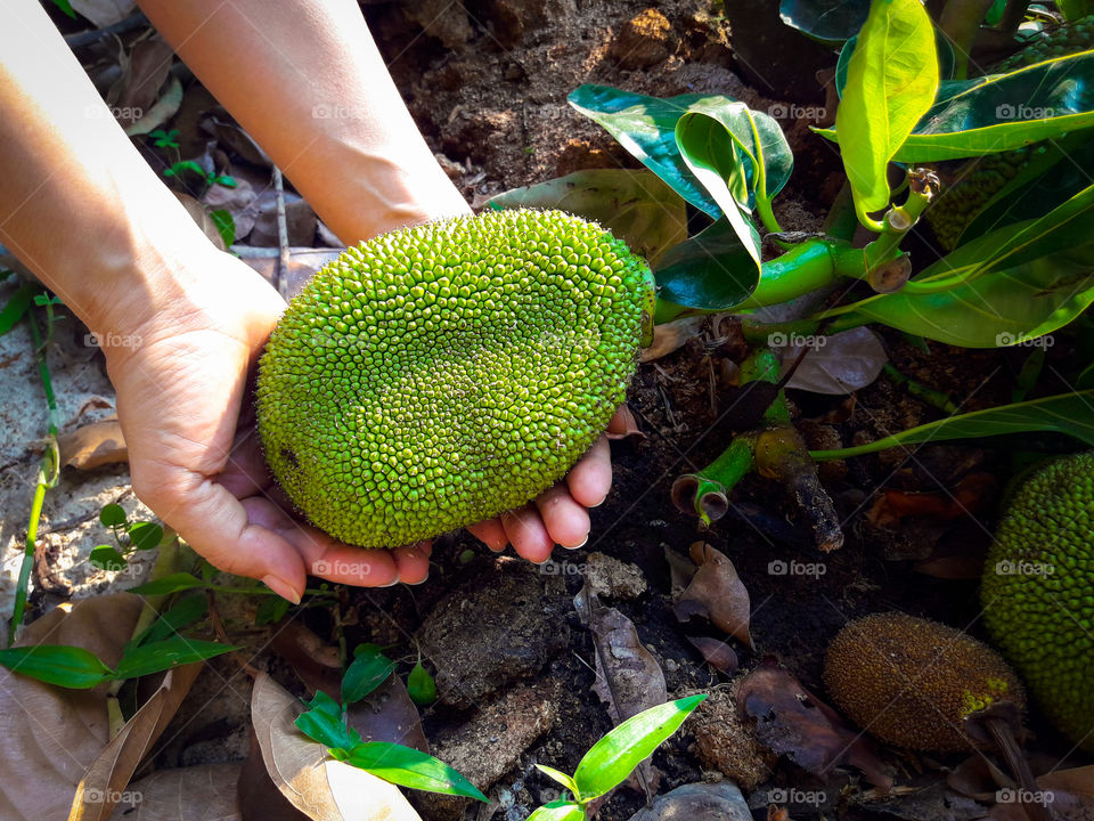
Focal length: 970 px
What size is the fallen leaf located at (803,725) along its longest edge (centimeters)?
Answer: 9.2 centimetres.
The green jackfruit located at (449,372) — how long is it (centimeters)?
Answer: 21.1 centimetres.
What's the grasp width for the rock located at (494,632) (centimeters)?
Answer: 6.1 centimetres.
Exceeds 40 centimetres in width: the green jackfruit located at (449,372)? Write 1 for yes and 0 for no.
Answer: 0
